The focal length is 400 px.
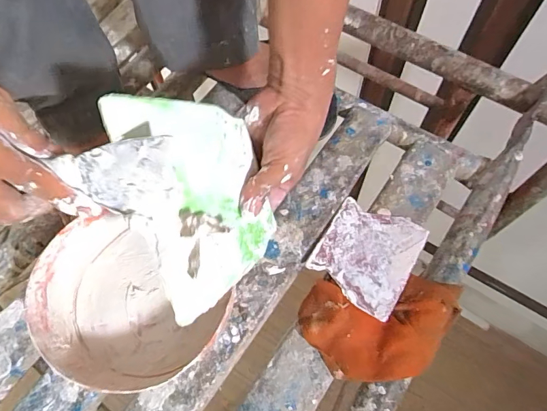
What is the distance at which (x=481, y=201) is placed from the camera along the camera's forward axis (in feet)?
1.642

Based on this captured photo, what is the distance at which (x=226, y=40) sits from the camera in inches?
18.82

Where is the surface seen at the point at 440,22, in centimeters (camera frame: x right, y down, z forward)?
(34.7, -38.0, 83.3)

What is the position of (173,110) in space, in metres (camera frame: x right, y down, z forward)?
(-0.078, -0.074, 0.312)

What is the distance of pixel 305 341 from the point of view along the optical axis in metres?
0.433

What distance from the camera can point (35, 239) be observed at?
1.638 ft

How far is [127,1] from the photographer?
658 mm

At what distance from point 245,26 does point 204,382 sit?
411mm

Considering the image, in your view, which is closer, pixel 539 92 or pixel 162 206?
pixel 162 206

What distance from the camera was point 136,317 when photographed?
1.478ft

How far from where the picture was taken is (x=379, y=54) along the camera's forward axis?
3.455ft

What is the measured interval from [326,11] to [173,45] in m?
0.240

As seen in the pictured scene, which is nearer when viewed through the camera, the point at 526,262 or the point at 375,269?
the point at 375,269

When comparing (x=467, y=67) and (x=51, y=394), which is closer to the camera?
(x=51, y=394)

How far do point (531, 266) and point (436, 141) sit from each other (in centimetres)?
108.4

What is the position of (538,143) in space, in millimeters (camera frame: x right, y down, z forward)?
(407, -96, 615)

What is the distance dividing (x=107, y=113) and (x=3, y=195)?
0.313 feet

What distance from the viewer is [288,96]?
1.140ft

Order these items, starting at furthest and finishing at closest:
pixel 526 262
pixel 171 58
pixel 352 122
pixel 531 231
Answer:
1. pixel 526 262
2. pixel 531 231
3. pixel 352 122
4. pixel 171 58

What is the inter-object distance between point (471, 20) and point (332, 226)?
0.598 meters

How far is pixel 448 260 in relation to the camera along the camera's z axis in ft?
1.530

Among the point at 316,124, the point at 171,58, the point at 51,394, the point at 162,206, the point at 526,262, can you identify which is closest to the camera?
the point at 162,206

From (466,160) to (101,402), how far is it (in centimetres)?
52.8
